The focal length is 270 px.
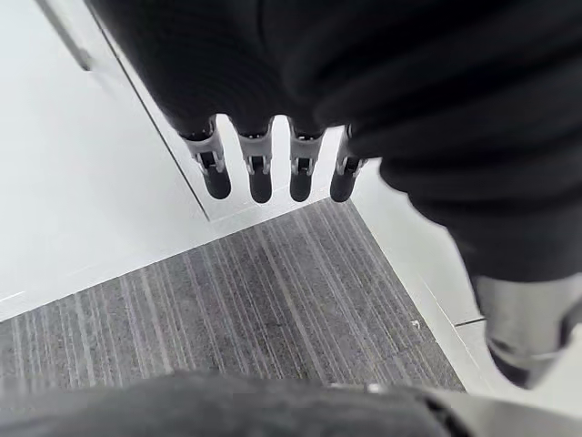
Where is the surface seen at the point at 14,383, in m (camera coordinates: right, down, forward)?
(-0.645, 0.359, 0.605)

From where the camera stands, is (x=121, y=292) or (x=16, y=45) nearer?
(x=16, y=45)

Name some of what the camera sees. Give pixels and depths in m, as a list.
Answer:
- white cupboard (91, 181): 0.428 m

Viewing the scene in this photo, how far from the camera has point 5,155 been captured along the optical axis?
1.109 feet

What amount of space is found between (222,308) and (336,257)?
1.016ft

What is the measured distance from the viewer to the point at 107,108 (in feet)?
1.170

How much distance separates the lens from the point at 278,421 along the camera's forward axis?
8.3 centimetres

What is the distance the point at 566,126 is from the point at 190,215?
0.628m

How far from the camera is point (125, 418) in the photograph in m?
0.081

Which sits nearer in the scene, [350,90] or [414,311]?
[350,90]

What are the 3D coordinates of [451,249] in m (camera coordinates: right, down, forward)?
(0.246, 0.040, 0.448)

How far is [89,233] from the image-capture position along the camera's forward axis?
53.5cm

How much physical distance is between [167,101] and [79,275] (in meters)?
0.760

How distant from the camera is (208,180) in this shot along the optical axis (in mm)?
141

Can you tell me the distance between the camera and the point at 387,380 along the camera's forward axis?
0.597 meters

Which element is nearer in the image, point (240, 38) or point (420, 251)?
point (240, 38)

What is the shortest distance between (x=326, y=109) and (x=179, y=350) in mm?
694

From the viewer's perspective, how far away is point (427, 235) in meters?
0.498
